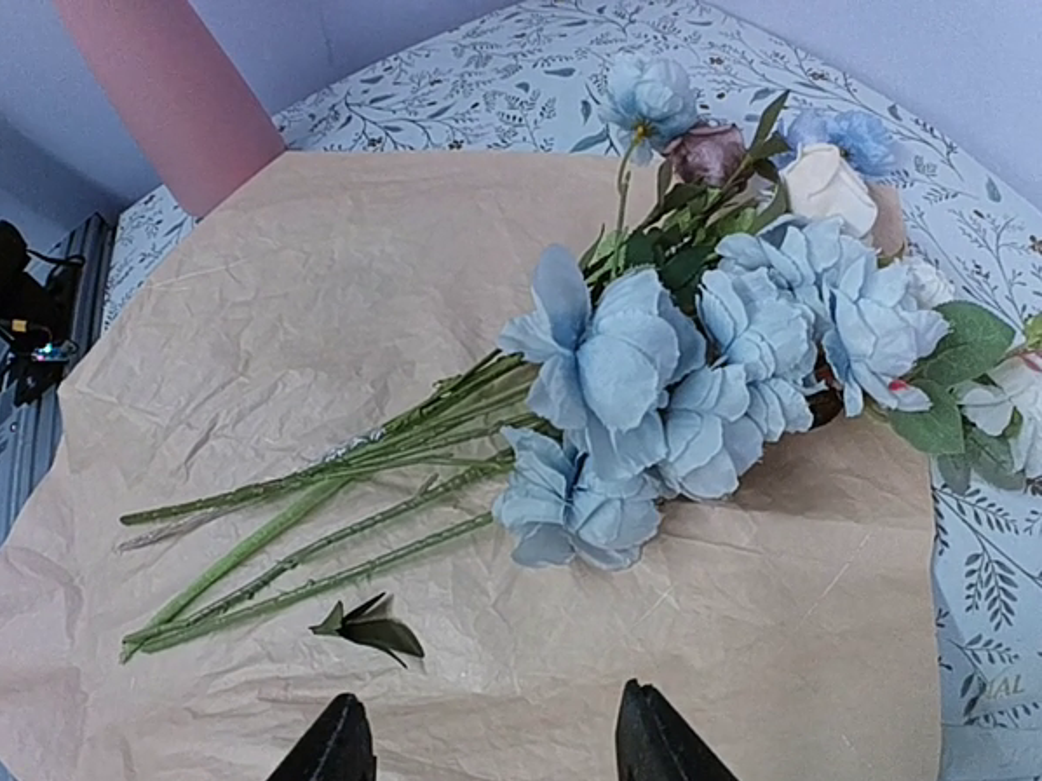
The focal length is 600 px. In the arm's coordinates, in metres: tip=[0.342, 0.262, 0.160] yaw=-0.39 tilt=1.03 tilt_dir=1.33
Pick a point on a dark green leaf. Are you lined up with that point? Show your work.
Dark green leaf: pixel (978, 340)
Where the gripper would land, going straight down: (577, 734)
Gap right in the picture ~ 0.184 m
Gap up in the picture ~ 0.113 m
Picture right, in the arm's axes = (cos(yaw), sin(yaw)) = (cos(-0.39), sin(-0.39)) = (0.925, -0.380)
Picture up, in the arm's axes = (-sin(yaw), cos(yaw)) = (0.380, 0.925)
Move = gap right * picture right + gap up * picture up = 0.184 * (0.925, -0.380) + 0.113 * (0.380, 0.925) = (0.213, 0.035) m
Goal = tip + move = (0.342, 0.262) + (0.213, 0.035) = (0.555, 0.297) m
Distance to move = sqrt(0.213**2 + 0.035**2) = 0.216 m
Lined up (within 0.02 m)? 0.216 >= 0.02, so no
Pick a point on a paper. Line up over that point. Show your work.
Paper: pixel (354, 278)
Where the gripper would land, going straight down: (577, 734)
Gap right in the picture ~ -0.125 m
Gap up in the picture ~ 0.280 m
Picture right, in the arm's axes = (cos(yaw), sin(yaw)) = (cos(-0.39), sin(-0.39)) = (0.925, -0.380)
Picture up, in the arm's axes = (-sin(yaw), cos(yaw)) = (0.380, 0.925)
Move = gap right * picture right + gap up * picture up = -0.125 * (0.925, -0.380) + 0.280 * (0.380, 0.925) = (-0.009, 0.307) m
Goal = tip + move = (0.342, 0.262) + (-0.009, 0.307) = (0.333, 0.569) m
Distance to move = sqrt((-0.009)**2 + 0.307**2) = 0.307 m
Lined up before the move (within 0.02 m)? 0.307 >= 0.02, so no
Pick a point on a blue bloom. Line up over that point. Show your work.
Blue bloom: pixel (610, 358)
Where the gripper would land, going straight down: (577, 734)
Gap right in the picture ~ 0.028 m
Gap up in the picture ~ 0.111 m
Picture right, in the arm's axes = (cos(yaw), sin(yaw)) = (cos(-0.39), sin(-0.39)) = (0.925, -0.380)
Picture up, in the arm's axes = (-sin(yaw), cos(yaw)) = (0.380, 0.925)
Move = gap right * picture right + gap up * picture up = 0.028 * (0.925, -0.380) + 0.111 * (0.380, 0.925) = (0.068, 0.092) m
Goal = tip + move = (0.342, 0.262) + (0.068, 0.092) = (0.410, 0.354) m
Distance to move = sqrt(0.068**2 + 0.092**2) = 0.114 m
Lined up before the move (within 0.02 m)? 0.114 >= 0.02, so no
